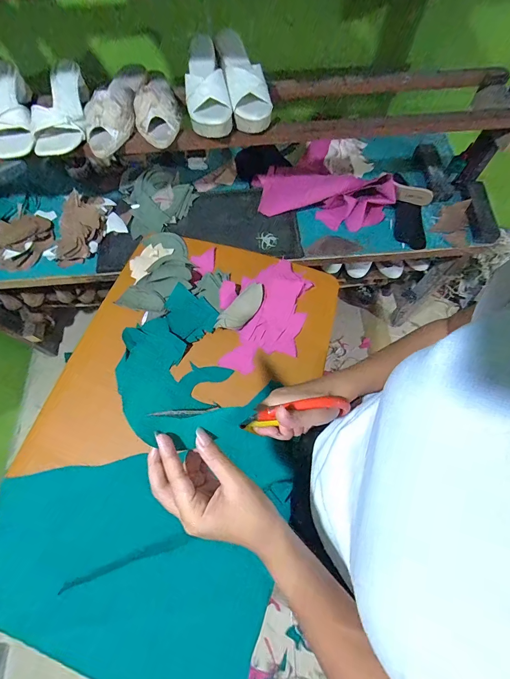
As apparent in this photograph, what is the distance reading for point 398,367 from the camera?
0.880ft

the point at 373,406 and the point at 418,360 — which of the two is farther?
the point at 373,406

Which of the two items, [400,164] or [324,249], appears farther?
[400,164]

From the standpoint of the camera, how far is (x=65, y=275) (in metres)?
0.849

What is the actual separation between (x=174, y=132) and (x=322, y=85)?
1.239 feet

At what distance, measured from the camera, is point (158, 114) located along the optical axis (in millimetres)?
627

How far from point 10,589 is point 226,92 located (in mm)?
945

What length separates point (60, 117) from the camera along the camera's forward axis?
0.632 m

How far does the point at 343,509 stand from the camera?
307mm

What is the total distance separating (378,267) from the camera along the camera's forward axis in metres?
1.058

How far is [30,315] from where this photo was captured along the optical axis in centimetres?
120.4

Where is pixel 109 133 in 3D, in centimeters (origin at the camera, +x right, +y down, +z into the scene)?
(-29.0, -41.2, 62.6)

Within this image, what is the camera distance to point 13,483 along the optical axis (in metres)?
0.541

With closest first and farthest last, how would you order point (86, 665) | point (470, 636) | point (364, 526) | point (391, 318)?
point (470, 636) → point (364, 526) → point (86, 665) → point (391, 318)

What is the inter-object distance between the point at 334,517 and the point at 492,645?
0.159 m

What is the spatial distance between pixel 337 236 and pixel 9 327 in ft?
3.963

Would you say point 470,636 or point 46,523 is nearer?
point 470,636

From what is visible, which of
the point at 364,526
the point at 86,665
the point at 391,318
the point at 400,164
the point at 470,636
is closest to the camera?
the point at 470,636

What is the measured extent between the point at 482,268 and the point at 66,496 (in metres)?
1.751

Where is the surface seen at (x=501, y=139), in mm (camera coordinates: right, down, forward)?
(590, -480, 750)

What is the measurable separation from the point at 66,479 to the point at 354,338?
1243mm

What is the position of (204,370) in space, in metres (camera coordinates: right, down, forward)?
(-0.100, 0.061, 0.615)

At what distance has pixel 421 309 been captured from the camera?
58.79 inches
